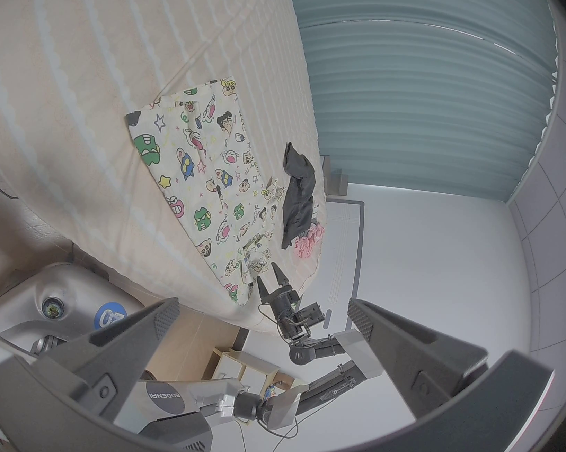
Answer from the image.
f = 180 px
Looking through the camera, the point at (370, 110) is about 4.4 feet away.
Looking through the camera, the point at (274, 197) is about 2.2 feet away.
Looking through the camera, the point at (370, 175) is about 6.5 feet away.
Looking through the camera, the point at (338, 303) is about 4.5 feet away.
